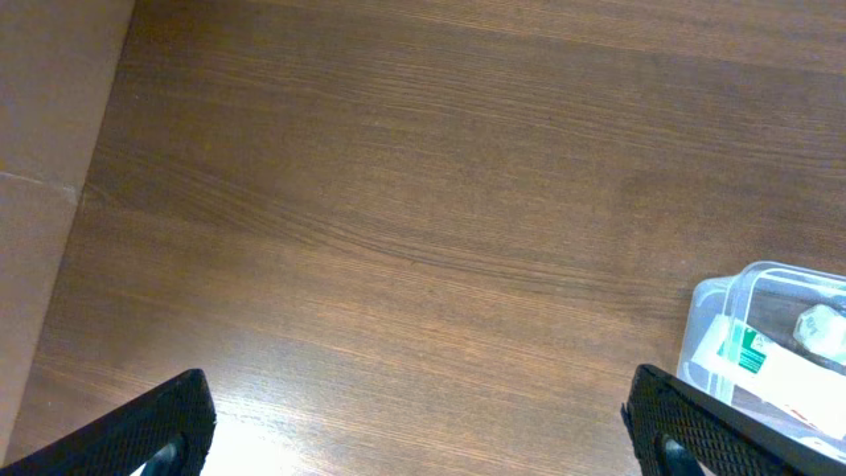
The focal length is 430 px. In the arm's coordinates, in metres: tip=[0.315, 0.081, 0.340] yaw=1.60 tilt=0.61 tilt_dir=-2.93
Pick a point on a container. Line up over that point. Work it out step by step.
Container: pixel (732, 308)
Spot straight below the gripper: (466, 321)
Offset right in the image ≈ 0.214 m
Offset up in the image ≈ 0.017 m
Image right, in the arm's axes = (cos(yaw), sin(yaw)) = (cos(1.60), sin(1.60)) = (-0.029, 1.000)
Image up, in the arm's axes = (-sin(yaw), cos(yaw)) = (-1.000, -0.029)
Move = offset right · image right + offset up · image up = 0.214 · (-0.029, 1.000) + 0.017 · (-1.000, -0.029) = (-0.023, 0.214) m
New position = tip + move = (0.315, 0.081) + (-0.023, 0.214) = (0.292, 0.295) m
Length of the move = √((-0.023)² + 0.214²) = 0.215 m
Lined up to begin with (within 0.02 m)? 0.215 ≥ 0.02, so no
